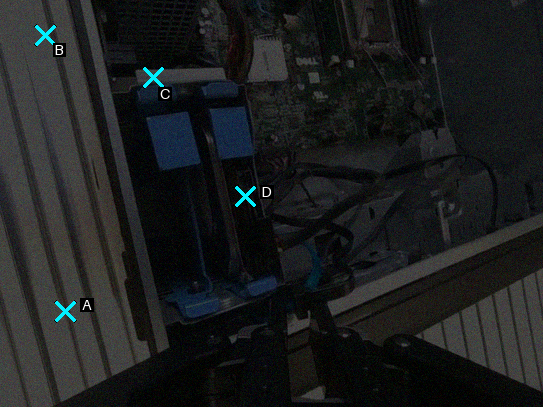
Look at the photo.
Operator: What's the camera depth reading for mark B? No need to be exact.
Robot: roughly 29 cm
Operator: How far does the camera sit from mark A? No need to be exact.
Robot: roughly 28 cm
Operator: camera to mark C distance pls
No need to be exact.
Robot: roughly 16 cm
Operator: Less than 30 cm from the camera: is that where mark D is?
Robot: yes
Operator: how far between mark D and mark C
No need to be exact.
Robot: roughly 7 cm
